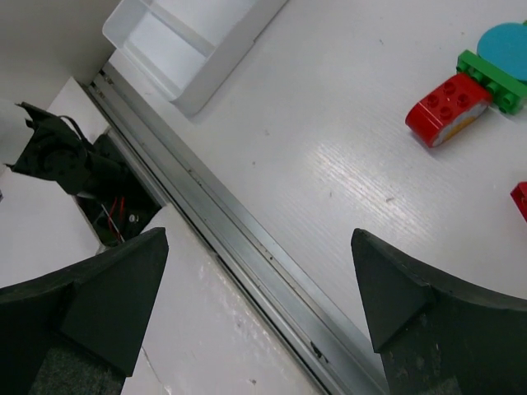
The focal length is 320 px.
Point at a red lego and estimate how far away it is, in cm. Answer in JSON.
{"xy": [458, 100], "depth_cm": 26.0}
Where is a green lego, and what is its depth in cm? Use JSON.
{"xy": [507, 90], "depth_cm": 25.6}
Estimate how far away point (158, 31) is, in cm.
53.4
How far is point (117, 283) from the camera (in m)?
0.102
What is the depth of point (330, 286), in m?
0.311
